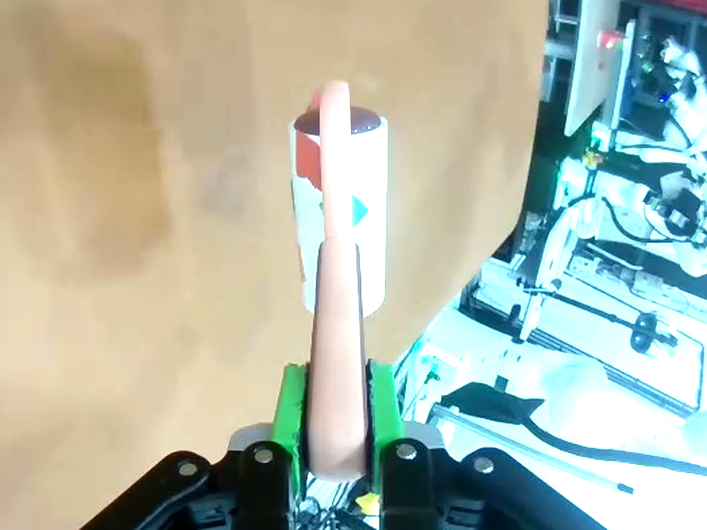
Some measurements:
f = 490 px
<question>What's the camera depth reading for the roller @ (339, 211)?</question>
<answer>The roller @ (339, 211) sits about 0.176 m away.</answer>
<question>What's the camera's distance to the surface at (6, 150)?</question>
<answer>The depth is 0.171 m.</answer>
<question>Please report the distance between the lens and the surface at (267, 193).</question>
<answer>I'd say 0.329 m.</answer>
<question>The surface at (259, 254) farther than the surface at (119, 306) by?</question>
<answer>0.089 m farther.</answer>
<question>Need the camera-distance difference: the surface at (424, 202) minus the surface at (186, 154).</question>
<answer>0.291 m farther.</answer>
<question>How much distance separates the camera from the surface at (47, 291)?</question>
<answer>It's 0.211 m away.</answer>
